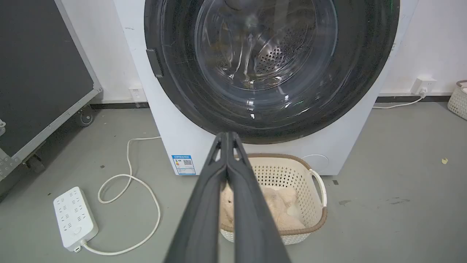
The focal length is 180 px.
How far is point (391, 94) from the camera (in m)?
1.00
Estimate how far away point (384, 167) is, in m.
0.69
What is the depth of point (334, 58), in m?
0.39
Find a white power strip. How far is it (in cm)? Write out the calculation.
Position in the image: (78, 227)
Edge pixels: (59, 226), (91, 213)
Apparent size = sqrt((91 - 59)**2 + (226 - 213)**2) = 35 px
Physical size ~ 10.7 cm
Depth = focal length * physical size / apparent size = 180 * 10.7 / 35 = 55.0 cm
